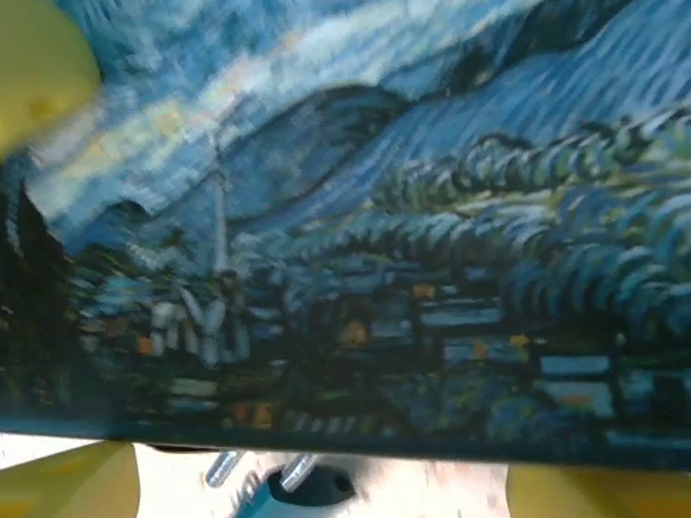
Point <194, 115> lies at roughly 8.4 cm from the camera.
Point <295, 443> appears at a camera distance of 7.4 cm.
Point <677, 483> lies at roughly 7.4 cm from the camera.
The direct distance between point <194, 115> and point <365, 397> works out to 4.9 cm.
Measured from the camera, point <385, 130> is 7.1 cm away.
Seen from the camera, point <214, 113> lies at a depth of 8.2 cm.
